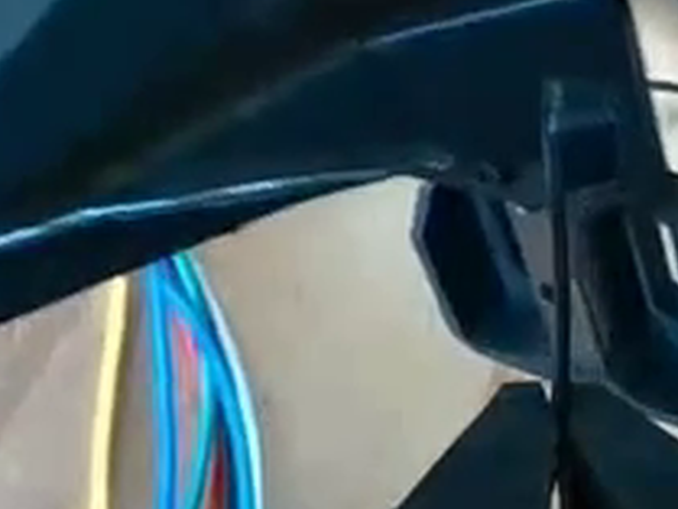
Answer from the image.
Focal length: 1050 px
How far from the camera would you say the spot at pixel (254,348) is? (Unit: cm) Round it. Roughly 22 cm from the viewpoint.
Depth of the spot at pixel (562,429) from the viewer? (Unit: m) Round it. Depth: 0.09 m.
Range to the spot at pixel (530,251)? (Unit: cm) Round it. It's 16 cm away.
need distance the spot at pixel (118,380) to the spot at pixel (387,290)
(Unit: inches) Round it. Estimated: 3 in.
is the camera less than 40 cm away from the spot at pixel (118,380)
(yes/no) Yes.
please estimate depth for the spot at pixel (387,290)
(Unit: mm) The depth is 241 mm.
